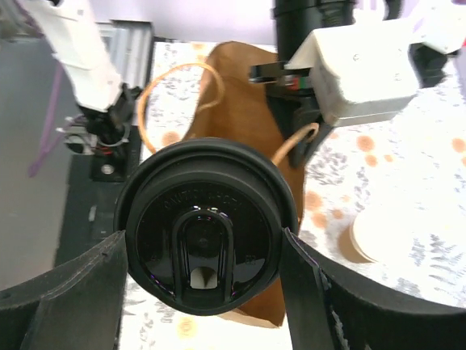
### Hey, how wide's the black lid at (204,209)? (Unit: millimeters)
Something like 76 mm.

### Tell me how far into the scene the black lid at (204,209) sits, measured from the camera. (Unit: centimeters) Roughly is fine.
I'd say 13 cm.

